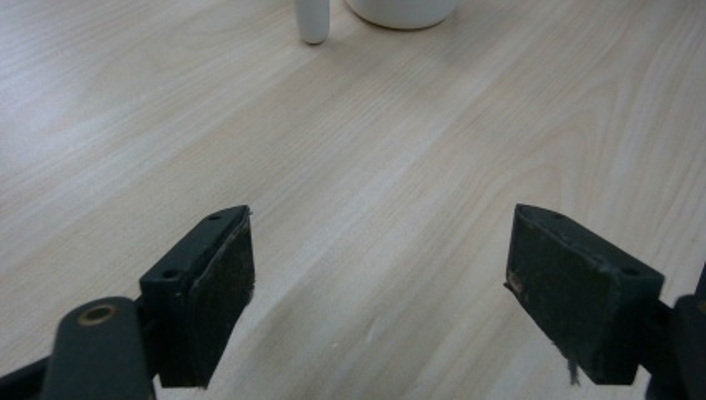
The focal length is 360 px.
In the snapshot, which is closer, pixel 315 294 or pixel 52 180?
pixel 315 294

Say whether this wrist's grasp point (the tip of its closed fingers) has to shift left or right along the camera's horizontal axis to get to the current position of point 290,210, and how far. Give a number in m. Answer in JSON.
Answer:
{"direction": "left", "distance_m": 0.034}

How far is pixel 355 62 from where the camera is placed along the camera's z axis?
0.191 m

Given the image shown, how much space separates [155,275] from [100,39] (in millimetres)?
193

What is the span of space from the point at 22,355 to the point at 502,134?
0.641ft

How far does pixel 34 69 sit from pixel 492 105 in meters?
0.229

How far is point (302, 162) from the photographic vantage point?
0.504 feet

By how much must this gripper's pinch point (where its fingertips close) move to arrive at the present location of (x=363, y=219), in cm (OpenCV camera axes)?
(-0.6, 0.1, 2.7)

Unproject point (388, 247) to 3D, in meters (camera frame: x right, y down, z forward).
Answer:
(0.014, 0.018, 0.134)

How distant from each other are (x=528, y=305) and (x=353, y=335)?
5.4cm

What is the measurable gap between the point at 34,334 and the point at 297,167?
10.3 cm

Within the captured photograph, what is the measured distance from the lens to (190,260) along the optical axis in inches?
2.73

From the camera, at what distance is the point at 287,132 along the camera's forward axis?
0.533 feet

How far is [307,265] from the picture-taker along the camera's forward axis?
129 mm

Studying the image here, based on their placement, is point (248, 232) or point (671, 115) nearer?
point (248, 232)

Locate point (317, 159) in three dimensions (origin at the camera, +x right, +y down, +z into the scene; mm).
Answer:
(-15, -17, 155)

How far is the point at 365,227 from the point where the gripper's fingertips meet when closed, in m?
0.026

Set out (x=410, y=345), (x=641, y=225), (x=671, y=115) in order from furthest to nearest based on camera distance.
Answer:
(x=671, y=115) → (x=641, y=225) → (x=410, y=345)

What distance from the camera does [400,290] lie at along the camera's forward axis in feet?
0.410

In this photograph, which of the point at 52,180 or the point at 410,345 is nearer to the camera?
the point at 410,345

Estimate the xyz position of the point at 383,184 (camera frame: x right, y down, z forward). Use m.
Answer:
(0.013, -0.006, 0.149)

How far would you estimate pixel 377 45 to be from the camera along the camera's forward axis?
0.652 ft

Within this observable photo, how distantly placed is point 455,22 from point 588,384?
0.193 m

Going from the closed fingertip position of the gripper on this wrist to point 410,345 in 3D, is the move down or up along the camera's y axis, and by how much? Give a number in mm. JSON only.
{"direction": "down", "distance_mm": 40}

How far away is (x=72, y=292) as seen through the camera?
121 millimetres

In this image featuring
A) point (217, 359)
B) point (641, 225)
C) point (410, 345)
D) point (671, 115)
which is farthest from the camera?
point (671, 115)

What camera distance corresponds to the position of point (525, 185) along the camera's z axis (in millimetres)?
150
